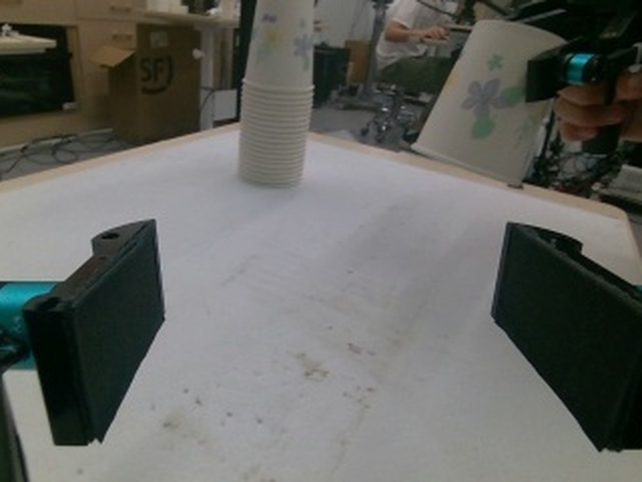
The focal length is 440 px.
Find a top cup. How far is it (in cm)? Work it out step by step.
Pixel: (281, 53)
Edges: (251, 40), (314, 45)
Size in the image = sqrt((314 - 251)^2 + (45 - 40)^2) = 63 px
Real size: about 5.9 cm
Depth = focal length * real size / size in the image = 440 * 5.9 / 63 = 41.2 cm
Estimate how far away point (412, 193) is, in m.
0.487
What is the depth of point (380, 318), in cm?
27.7
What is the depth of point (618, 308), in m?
0.067
